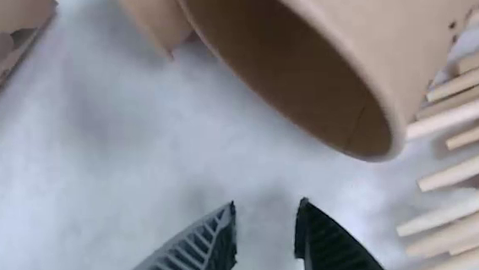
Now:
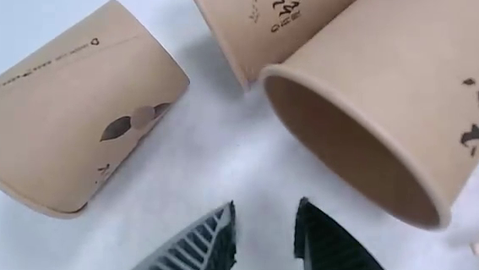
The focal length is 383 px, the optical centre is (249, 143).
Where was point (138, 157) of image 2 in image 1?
[9, 95]
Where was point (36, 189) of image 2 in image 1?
out of view
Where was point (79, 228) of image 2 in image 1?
out of view
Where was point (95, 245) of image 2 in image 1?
out of view
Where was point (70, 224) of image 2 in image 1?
out of view
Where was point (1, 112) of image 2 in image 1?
out of view
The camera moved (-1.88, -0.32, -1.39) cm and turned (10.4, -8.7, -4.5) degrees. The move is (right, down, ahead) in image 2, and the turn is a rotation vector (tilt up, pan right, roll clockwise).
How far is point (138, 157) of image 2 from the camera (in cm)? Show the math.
Same point in image 1: (9, 95)
Lens distortion: small
Corrected for the turn = (9, 95) rotated by (-10.4, 8.7, 4.5) degrees = (87, 151)
Parallax in x = 87 − 138 = -51 px
Pixels from centre = 87 − 249 = -162 px
Depth = (focal length × move right − pixels from centre × move ahead) ÷ parallax = (383 × (-1.88) − (-162) × (-1.39)) ÷ (-51) = (-720.04 − 225.18) ÷ (-51) = -945.22 ÷ (-51) = 18.5 cm
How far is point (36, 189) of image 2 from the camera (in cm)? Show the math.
Same point in image 1: out of view, so can't triangulate
Estimated depth ≈ 14.4 cm
